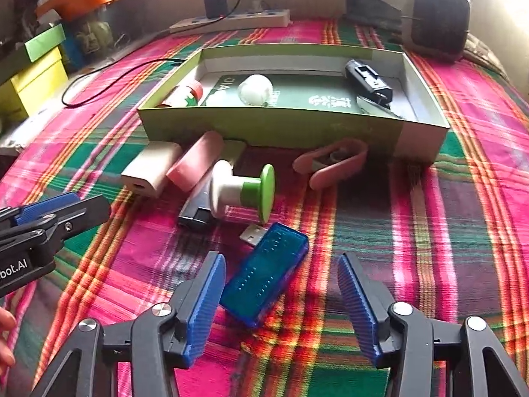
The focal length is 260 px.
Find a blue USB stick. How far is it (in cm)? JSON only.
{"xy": [266, 277], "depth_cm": 11.8}
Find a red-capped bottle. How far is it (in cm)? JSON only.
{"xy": [182, 95], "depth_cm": 20.3}
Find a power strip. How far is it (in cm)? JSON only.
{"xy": [234, 20], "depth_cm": 43.9}
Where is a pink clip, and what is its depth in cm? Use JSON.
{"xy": [335, 161], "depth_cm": 16.9}
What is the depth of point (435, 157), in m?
0.176
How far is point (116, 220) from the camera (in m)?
0.160
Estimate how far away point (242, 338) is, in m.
0.111
